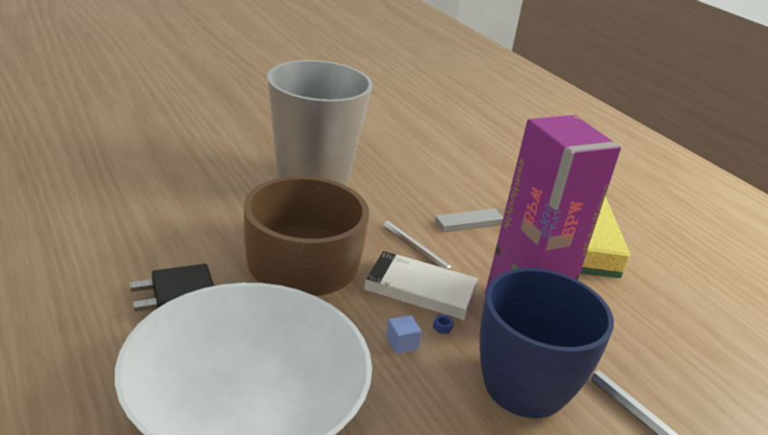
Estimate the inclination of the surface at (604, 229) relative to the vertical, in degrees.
Roughly 90 deg
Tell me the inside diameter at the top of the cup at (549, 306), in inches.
Roughly 2.9 inches
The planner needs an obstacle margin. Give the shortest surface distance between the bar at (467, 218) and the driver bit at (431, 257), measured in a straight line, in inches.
Roughly 1.3 inches
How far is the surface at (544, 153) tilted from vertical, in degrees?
Roughly 0 deg
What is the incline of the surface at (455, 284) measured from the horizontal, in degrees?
Roughly 0 deg
